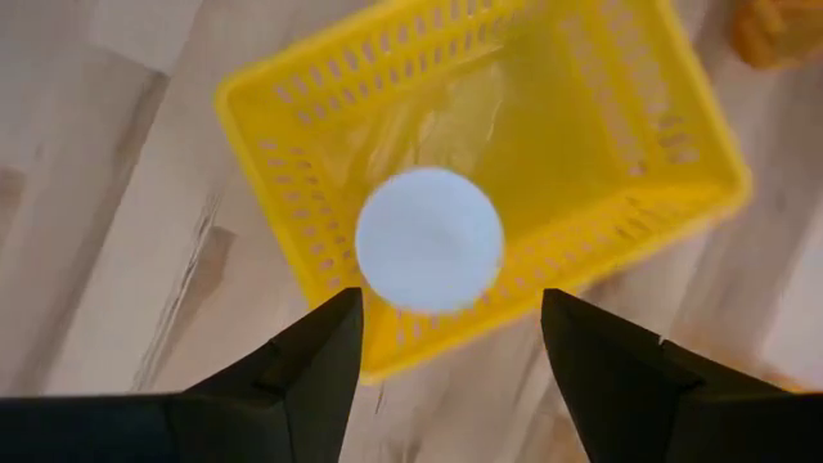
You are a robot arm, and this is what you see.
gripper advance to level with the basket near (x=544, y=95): 107 mm.
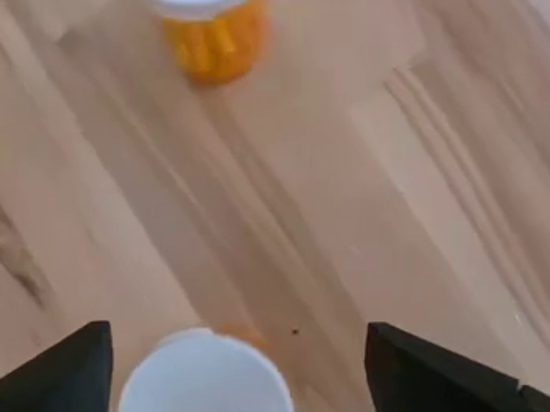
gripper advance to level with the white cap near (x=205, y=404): 11 mm.
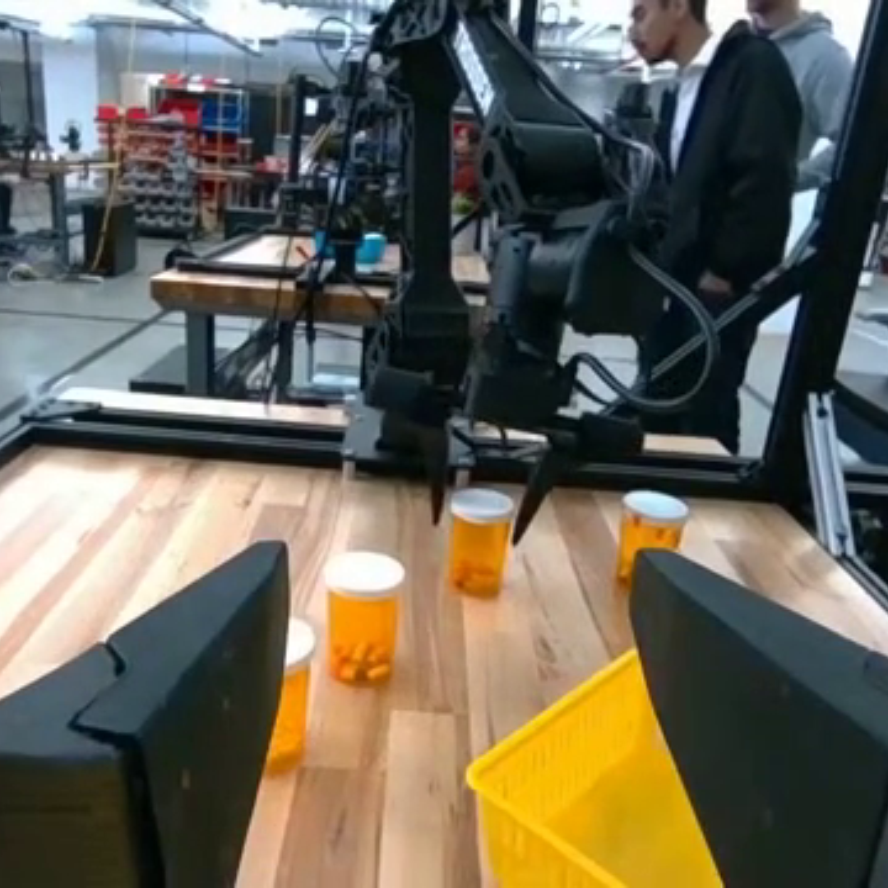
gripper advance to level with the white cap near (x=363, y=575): 303 mm.
